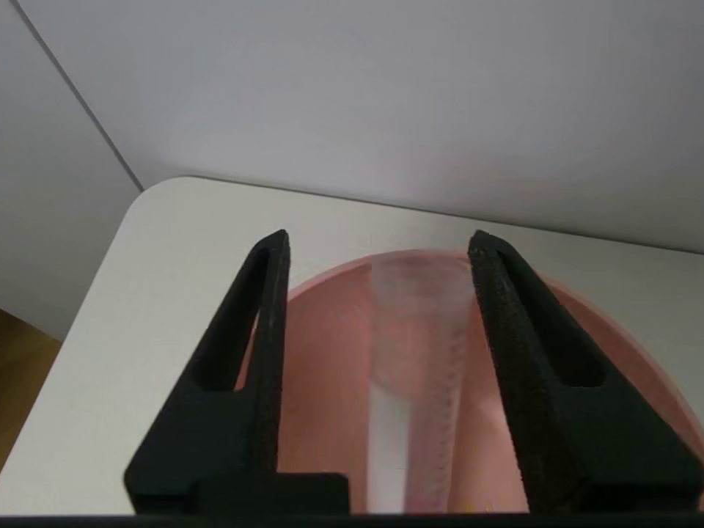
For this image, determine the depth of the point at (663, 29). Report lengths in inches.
5.7
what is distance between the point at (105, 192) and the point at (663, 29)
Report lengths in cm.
30.3
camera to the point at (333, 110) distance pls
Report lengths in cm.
20.2
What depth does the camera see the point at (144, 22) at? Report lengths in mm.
176
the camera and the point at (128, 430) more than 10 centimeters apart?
Yes
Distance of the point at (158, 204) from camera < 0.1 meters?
No
